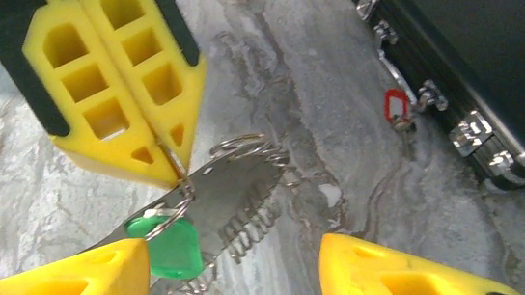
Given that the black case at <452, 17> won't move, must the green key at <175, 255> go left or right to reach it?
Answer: right
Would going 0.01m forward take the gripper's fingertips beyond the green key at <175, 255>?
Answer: no
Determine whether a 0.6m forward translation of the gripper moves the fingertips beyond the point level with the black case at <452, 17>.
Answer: yes
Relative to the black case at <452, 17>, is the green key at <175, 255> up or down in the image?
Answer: down
